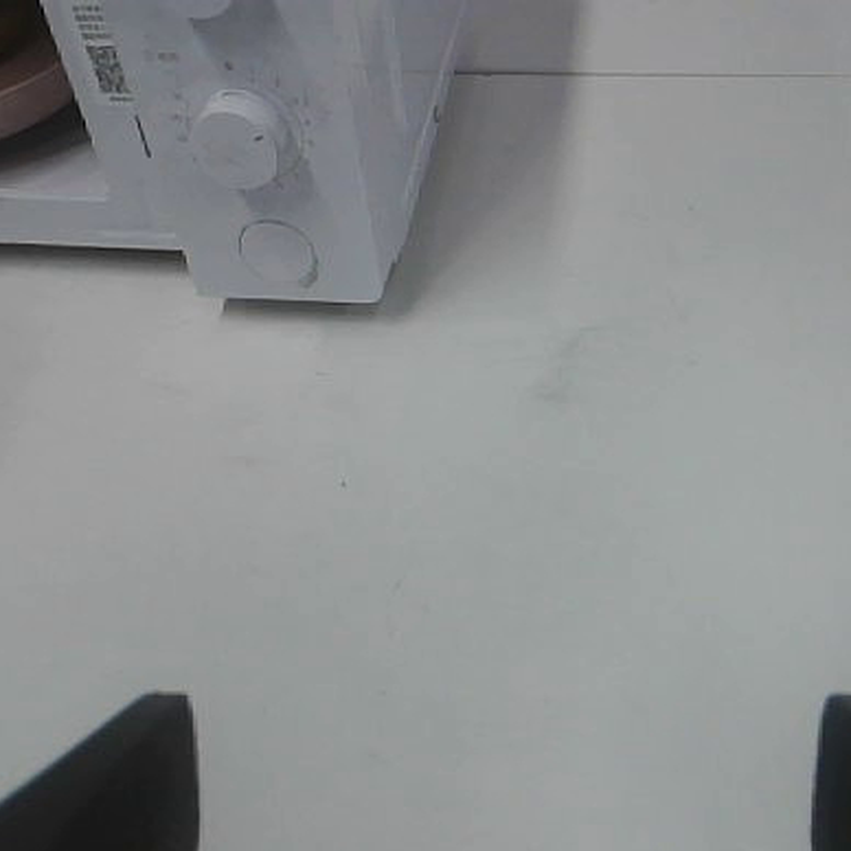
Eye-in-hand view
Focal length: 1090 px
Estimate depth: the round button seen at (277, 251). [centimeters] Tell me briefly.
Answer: The round button seen at (277, 251) appears at a camera distance of 50.7 centimeters.
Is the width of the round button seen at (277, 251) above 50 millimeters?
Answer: No.
